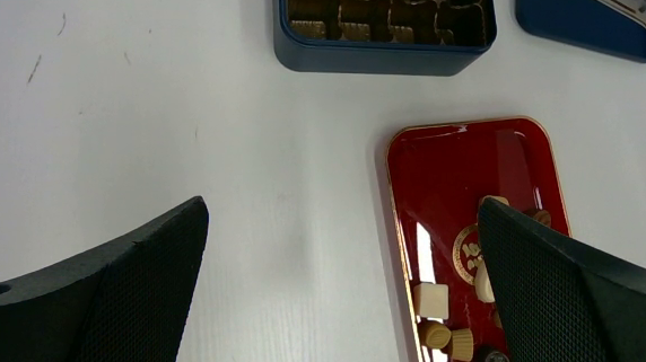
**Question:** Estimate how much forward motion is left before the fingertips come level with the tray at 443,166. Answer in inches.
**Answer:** 6.5

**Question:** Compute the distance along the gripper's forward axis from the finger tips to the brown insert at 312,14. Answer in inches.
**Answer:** 9.9

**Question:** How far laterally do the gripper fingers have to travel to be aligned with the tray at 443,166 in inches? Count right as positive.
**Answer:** 3.4

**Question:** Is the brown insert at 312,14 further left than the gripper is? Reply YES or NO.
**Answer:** YES.

